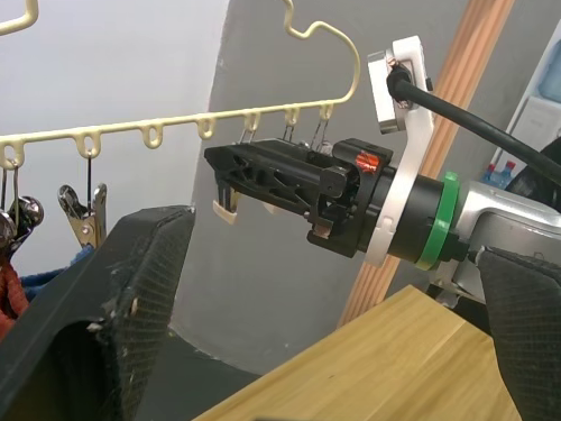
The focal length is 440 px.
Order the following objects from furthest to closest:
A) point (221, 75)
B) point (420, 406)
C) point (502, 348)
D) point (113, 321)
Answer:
1. point (221, 75)
2. point (420, 406)
3. point (502, 348)
4. point (113, 321)

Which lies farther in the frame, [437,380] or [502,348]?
[437,380]

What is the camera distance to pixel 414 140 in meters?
0.214

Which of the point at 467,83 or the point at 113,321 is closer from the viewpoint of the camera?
the point at 113,321

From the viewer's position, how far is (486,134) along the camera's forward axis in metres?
0.194

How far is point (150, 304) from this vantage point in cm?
7.6

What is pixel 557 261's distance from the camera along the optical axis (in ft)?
0.649

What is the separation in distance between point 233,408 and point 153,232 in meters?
0.378

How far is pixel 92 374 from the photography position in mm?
64

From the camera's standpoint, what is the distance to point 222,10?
0.996 m

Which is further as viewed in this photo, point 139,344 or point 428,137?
point 428,137

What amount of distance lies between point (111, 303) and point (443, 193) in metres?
0.184

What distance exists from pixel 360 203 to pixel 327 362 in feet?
1.073

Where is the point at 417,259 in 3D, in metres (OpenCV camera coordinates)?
(0.069, 0.025, 0.222)

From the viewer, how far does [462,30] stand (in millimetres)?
447

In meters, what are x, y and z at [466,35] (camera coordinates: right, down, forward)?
(0.190, -0.180, 0.447)

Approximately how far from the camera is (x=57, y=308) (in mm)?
63

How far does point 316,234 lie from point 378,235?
0.031 m

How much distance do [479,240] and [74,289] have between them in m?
0.194

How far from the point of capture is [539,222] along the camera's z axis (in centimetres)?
20.2

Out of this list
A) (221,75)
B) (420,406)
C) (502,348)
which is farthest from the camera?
(221,75)

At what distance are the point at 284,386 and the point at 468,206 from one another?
31.1 cm

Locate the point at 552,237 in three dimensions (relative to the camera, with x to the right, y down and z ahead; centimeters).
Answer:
(12.5, 1.2, 19.7)
